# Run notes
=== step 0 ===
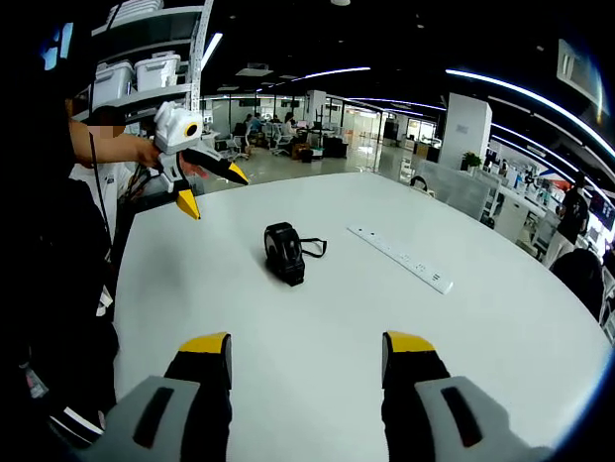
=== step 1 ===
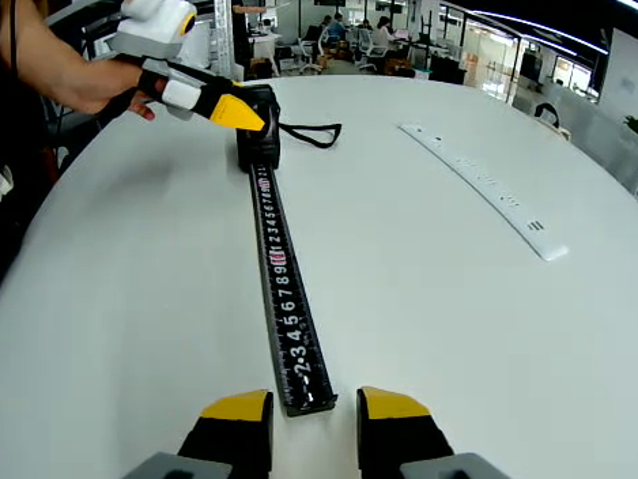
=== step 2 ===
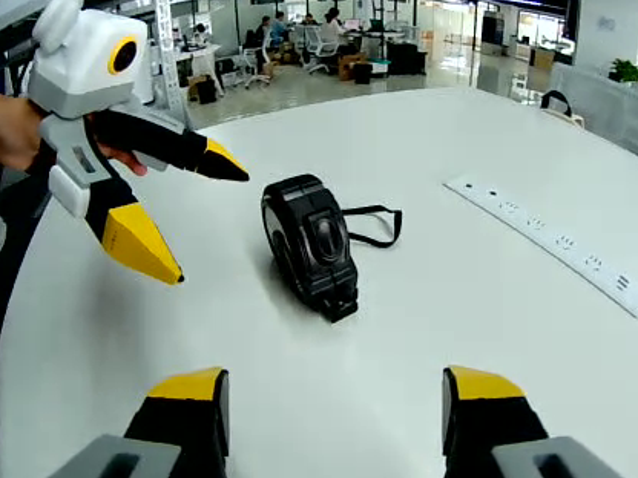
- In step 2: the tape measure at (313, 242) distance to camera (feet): 0.7
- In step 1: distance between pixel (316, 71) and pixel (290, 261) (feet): 15.9
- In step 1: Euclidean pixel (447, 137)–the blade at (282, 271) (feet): 1.2
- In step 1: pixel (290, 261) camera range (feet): 0.6
